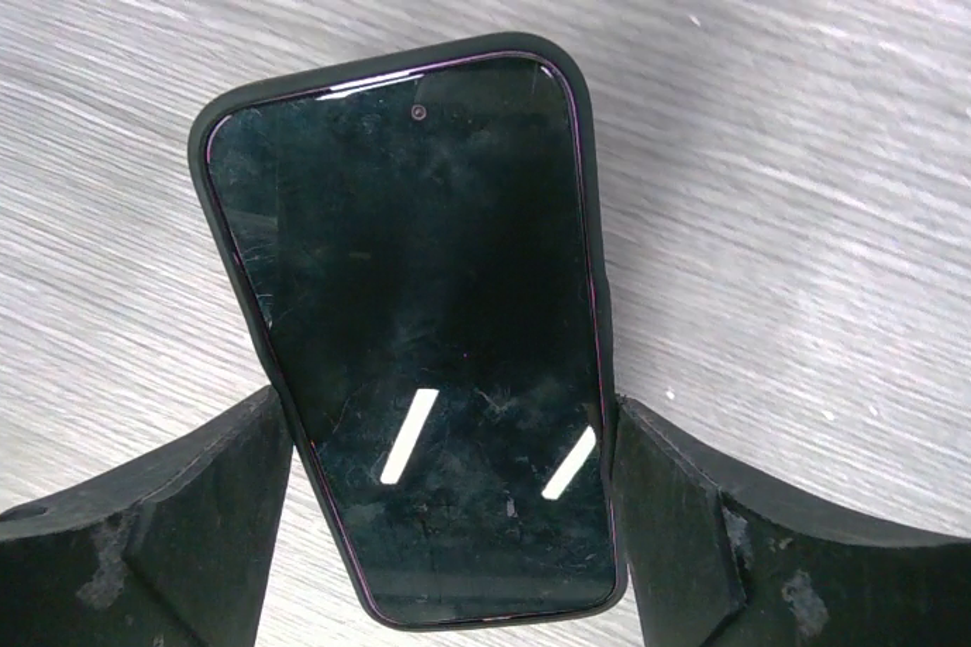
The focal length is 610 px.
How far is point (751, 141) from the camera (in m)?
0.161
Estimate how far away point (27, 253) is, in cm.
21.0
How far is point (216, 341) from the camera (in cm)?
20.5
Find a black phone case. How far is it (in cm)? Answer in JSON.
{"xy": [499, 42], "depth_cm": 10.5}
